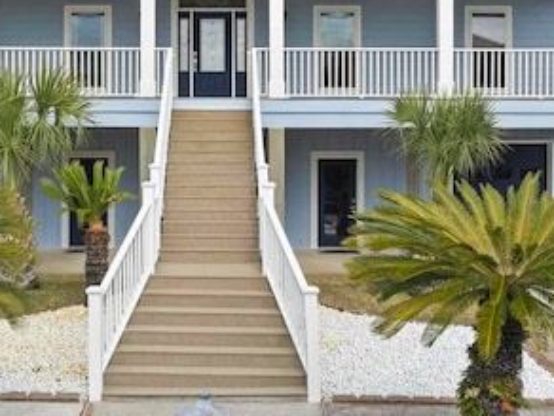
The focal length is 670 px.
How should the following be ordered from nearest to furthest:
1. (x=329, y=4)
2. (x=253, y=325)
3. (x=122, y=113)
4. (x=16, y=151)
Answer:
(x=253, y=325)
(x=16, y=151)
(x=122, y=113)
(x=329, y=4)

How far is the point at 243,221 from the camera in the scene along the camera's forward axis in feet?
33.1

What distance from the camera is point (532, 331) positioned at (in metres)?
4.54

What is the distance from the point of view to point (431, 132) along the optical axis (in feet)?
37.6

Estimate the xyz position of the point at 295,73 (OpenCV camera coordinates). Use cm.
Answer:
(34, -268, 1312)

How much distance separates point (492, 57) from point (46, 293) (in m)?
9.50

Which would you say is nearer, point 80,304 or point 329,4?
point 80,304

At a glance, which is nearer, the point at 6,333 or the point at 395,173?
the point at 6,333

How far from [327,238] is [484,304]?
10177mm

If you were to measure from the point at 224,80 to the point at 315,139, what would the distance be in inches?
93.9

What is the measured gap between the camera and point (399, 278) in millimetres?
4783

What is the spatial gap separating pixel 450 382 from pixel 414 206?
3185mm

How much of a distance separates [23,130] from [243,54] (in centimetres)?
605

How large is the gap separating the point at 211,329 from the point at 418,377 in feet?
7.46

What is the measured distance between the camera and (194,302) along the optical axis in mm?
8094

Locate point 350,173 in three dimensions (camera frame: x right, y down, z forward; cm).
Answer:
(154, -77, 1464)

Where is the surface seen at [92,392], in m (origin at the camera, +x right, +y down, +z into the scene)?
(-1.83, 1.79, 6.65)

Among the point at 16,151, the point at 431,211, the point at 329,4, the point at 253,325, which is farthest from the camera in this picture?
the point at 329,4

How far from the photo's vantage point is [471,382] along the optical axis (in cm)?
477

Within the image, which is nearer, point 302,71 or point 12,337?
point 12,337

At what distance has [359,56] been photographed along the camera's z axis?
41.3 feet

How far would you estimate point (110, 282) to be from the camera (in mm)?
6998

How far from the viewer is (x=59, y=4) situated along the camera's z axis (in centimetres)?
1372
